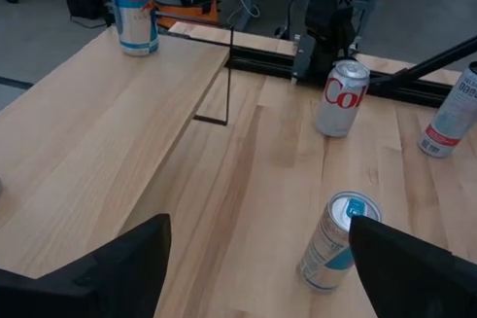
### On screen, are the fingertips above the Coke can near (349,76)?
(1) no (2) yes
(1) no

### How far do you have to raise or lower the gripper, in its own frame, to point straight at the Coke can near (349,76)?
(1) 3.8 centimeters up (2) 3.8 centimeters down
(1) 3.8 centimeters up

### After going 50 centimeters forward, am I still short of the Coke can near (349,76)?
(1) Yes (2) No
(2) No

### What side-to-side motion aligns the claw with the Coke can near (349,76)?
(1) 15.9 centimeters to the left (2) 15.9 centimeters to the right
(2) 15.9 centimeters to the right

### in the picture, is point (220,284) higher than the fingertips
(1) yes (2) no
(2) no

